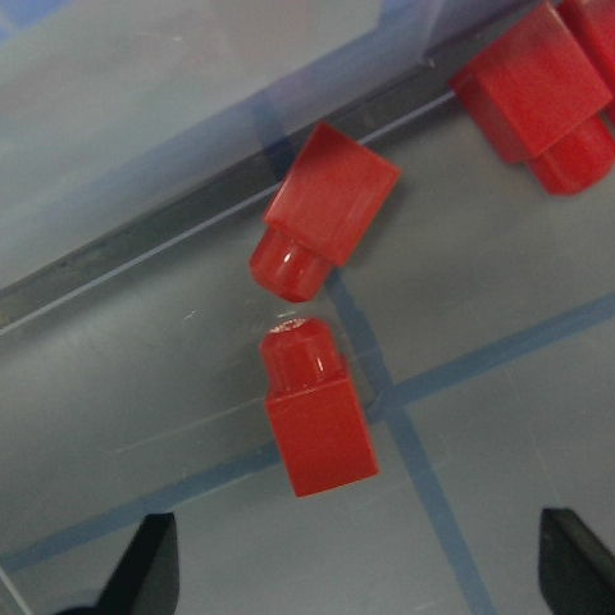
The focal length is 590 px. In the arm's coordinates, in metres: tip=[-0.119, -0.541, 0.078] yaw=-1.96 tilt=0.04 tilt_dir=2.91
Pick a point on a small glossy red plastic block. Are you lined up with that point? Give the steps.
Small glossy red plastic block: at (318, 418)
Going straight down, the gripper lands at: (344, 459)
Error right in the image ≈ -0.009 m
Error up in the image ≈ 0.014 m
Image right, in the arm's axes = (cos(yaw), sin(yaw)) = (cos(-1.96), sin(-1.96)) = (-0.379, -0.925)
Image up, in the arm's axes = (-sin(yaw), cos(yaw)) = (0.925, -0.379)
Move = error right × image right + error up × image up = -0.009 × (-0.379, -0.925) + 0.014 × (0.925, -0.379) = (0.016, 0.003) m
Goal = tip + move = (-0.119, -0.541) + (0.016, 0.003) = (-0.103, -0.538) m
Length of the move = √(0.016² + 0.003²) = 0.016 m
Lined up (within 0.02 m)? 0.016 < 0.02, so yes
